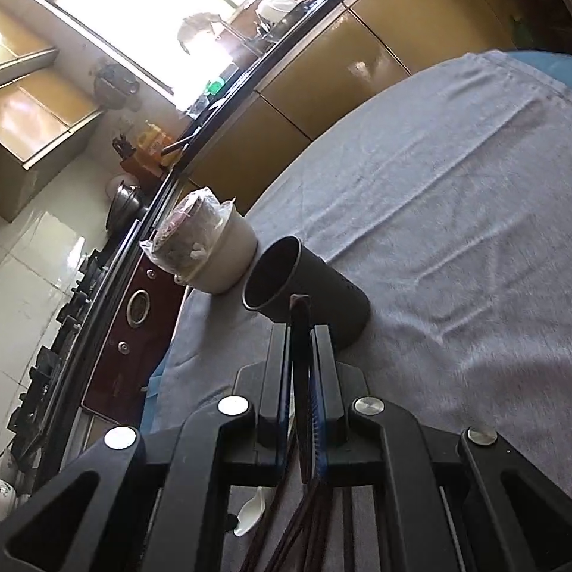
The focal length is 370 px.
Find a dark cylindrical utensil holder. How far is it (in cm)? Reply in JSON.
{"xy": [330, 300], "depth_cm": 32.8}
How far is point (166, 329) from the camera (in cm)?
83.4
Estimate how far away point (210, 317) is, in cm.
65.1
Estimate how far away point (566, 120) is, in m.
0.27
